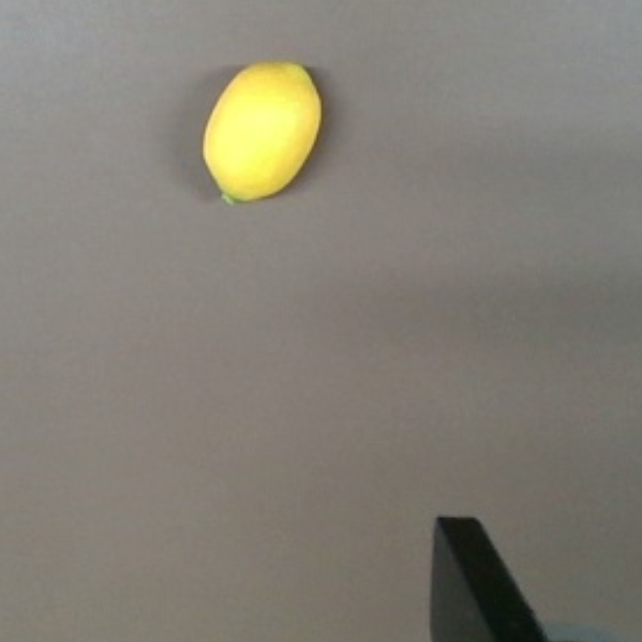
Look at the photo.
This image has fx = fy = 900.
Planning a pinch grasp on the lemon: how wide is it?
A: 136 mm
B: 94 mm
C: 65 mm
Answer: C
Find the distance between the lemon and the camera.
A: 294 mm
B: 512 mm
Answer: B
